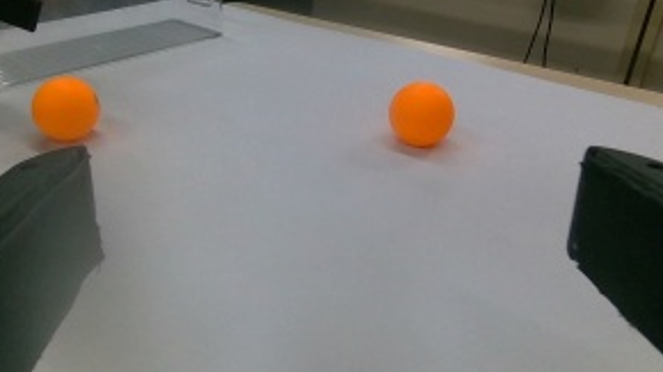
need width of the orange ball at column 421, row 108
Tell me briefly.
1.5in or so.

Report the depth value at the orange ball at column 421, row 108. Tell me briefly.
Looks like 11.6in.

